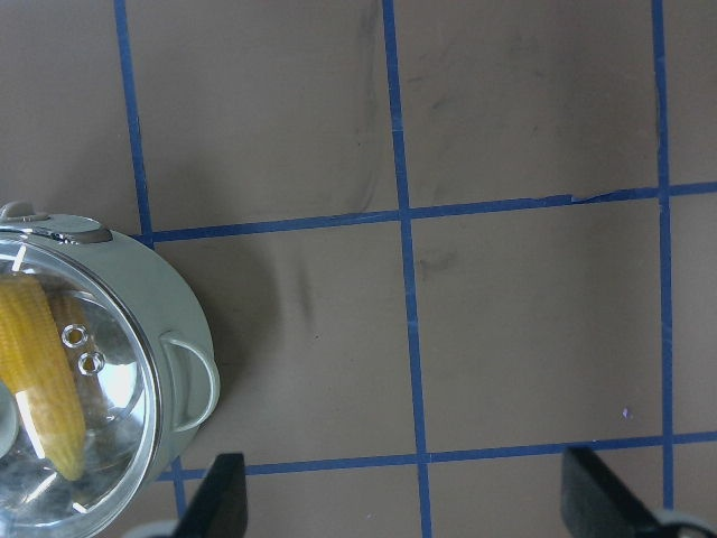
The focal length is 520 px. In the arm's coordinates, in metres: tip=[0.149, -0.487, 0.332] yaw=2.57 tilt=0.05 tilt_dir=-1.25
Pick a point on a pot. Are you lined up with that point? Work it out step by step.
Pot: pixel (169, 304)
Going straight down, the gripper lands at: (388, 308)
Offset right in the image ≈ -0.167 m
Offset up in the image ≈ 0.020 m
Image right, in the arm's axes = (cos(yaw), sin(yaw)) = (cos(2.57), sin(2.57)) = (-0.841, 0.541)
Image up, in the arm's axes = (-sin(yaw), cos(yaw)) = (-0.541, -0.841)
Move = offset right × image right + offset up × image up = -0.167 × (-0.841, 0.541) + 0.020 × (-0.541, -0.841) = (0.130, -0.107) m
Target = tip + move = (0.149, -0.487) + (0.130, -0.107) = (0.279, -0.594) m
Length of the move = √(0.130² + (-0.107)²) = 0.168 m
Lined up (within 0.02 m)? 0.168 ≥ 0.02, so no
